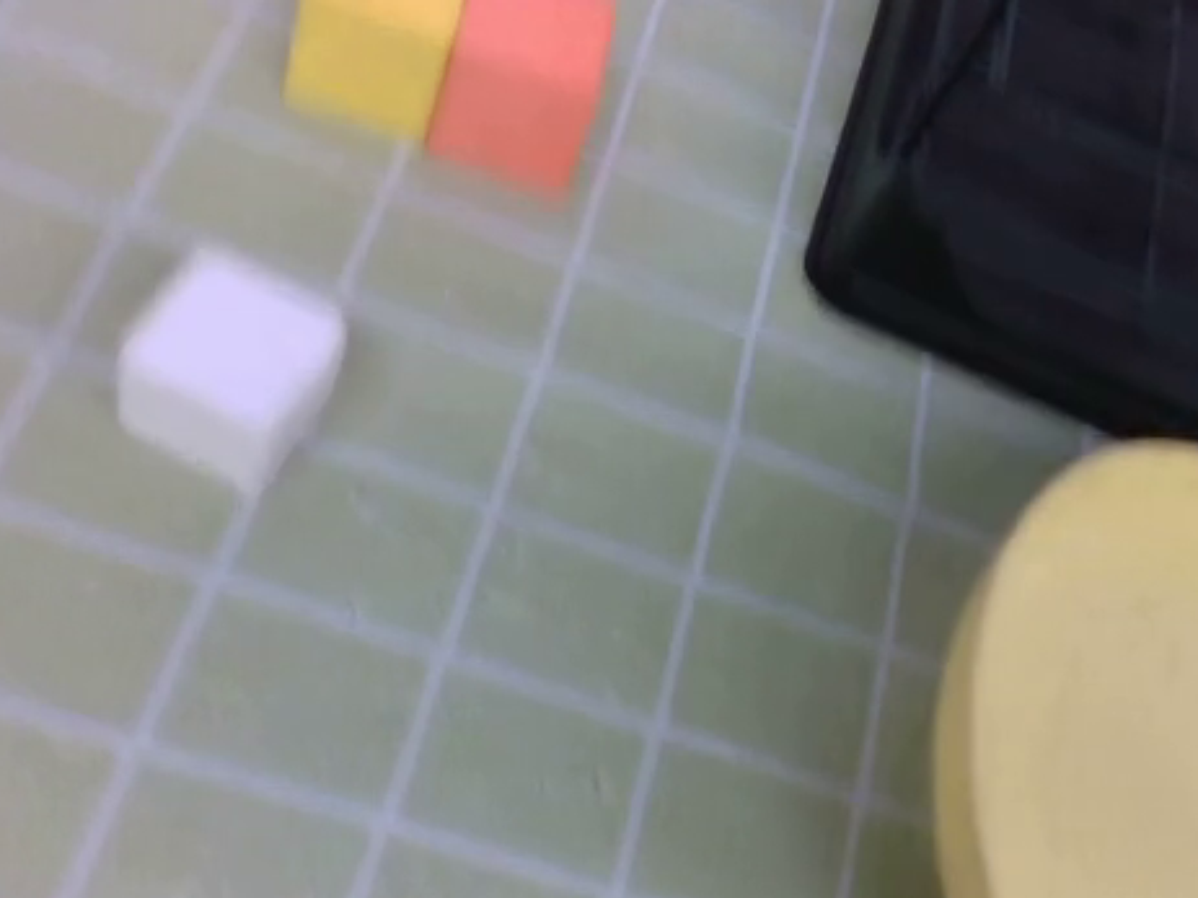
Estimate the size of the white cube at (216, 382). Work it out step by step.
Real size ≈ 4.4 cm
Opposite edges: (173, 456), (278, 277)
Apparent size = √((278 - 173)² + (456 - 277)²) = 208 px
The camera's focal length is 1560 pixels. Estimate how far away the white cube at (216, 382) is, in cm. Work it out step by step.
Distance from the camera = focal length × real size / apparent size = 1560 × 4.4 / 208 = 33.0 cm
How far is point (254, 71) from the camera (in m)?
0.398
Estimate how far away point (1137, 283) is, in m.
0.425
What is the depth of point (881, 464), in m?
0.399
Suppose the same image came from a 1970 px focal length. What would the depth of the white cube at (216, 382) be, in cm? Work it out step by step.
Distance from the camera = focal length × real size / apparent size = 1970 × 4.4 / 208 = 41.7 cm
